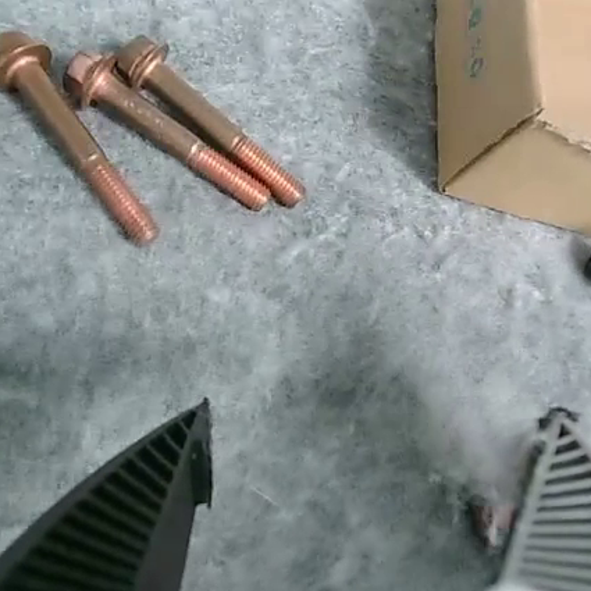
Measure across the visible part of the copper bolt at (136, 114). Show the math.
True size ≈ 6.5 cm
Edge pixels: (73, 59), (232, 196)
Size in pixels = √((232 - 73)² + (196 - 59)²) = 210 px
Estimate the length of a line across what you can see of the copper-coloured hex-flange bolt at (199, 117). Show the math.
True size ≈ 7.3 cm
Edge pixels: (127, 43), (284, 205)
Size in pixels = √((284 - 127)² + (205 - 43)²) = 226 px
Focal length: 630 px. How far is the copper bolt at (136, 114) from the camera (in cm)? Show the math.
Distance from the camera = focal length · true size / size in pixels = 630 · 6.5 / 210 = 19.5 cm
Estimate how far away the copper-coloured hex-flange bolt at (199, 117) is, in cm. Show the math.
Distance from the camera = focal length · true size / size in pixels = 630 · 7.3 / 226 = 20.3 cm
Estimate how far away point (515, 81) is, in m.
0.206
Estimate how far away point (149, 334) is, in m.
0.190
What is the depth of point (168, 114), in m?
0.215
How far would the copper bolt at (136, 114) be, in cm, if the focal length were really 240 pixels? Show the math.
Distance from the camera = focal length · true size / size in pixels = 240 · 6.5 / 210 = 7.4 cm
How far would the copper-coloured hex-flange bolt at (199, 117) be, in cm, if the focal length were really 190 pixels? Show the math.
Distance from the camera = focal length · true size / size in pixels = 190 · 7.3 / 226 = 6.1 cm
